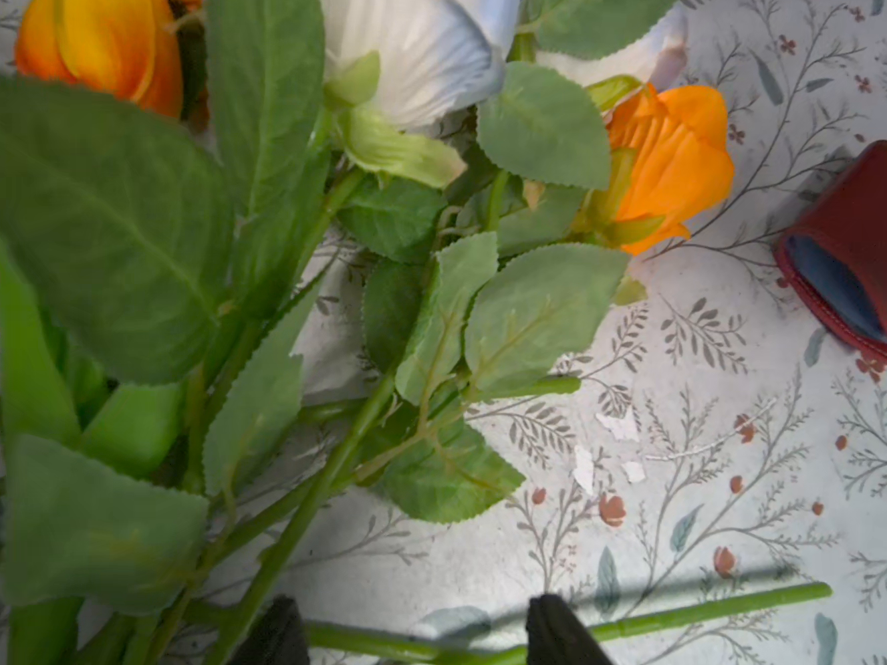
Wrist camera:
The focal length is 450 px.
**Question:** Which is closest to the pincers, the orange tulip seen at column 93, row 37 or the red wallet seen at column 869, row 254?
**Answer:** Should be the orange tulip.

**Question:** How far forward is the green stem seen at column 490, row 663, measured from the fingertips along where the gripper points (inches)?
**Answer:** Roughly 1.1 in ahead of the tips.

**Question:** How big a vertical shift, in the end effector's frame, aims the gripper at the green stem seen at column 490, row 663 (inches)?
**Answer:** I'd say 2.5 in down.

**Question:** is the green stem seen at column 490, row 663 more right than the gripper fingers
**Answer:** Yes.

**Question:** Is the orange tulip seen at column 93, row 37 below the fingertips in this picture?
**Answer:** No.

